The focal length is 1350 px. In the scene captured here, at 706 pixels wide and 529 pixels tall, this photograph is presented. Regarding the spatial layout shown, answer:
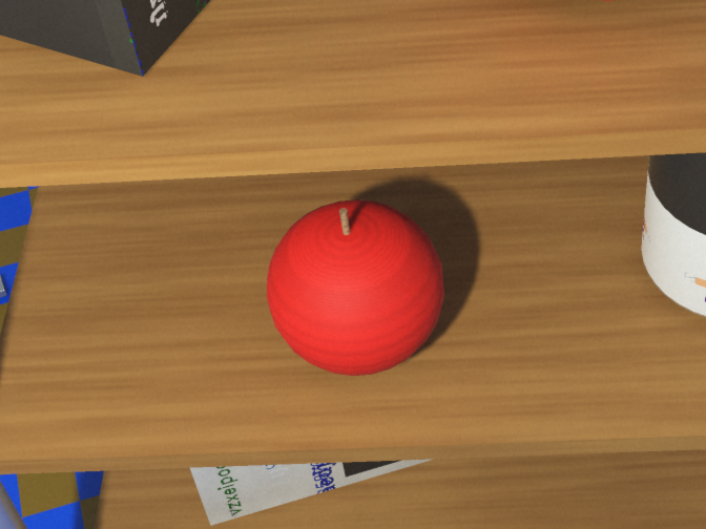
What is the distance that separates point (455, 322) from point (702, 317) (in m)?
0.086

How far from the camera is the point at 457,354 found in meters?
0.468

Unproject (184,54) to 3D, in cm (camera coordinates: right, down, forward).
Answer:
(-4.7, -5.8, 37.3)

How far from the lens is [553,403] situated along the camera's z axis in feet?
1.476

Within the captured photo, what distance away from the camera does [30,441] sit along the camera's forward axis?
462 mm

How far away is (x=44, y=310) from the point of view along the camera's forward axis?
50.1 cm

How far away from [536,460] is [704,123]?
29.0 cm

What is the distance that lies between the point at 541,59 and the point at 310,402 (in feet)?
0.523

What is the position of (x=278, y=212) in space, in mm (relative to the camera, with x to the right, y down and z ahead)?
(-29, -20, 521)

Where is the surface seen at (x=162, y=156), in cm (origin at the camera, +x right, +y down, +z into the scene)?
(-4.9, -2.8, 34.7)

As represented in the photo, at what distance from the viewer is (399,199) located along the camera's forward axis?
51.9 cm

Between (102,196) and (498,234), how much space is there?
0.520 ft

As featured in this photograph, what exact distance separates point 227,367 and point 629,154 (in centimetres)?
18.7

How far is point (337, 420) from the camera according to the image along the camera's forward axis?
45.5 centimetres

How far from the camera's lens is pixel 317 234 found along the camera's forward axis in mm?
438

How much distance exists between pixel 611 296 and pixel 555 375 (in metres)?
0.040

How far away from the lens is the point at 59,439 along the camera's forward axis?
0.462 metres

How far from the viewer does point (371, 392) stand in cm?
46.1
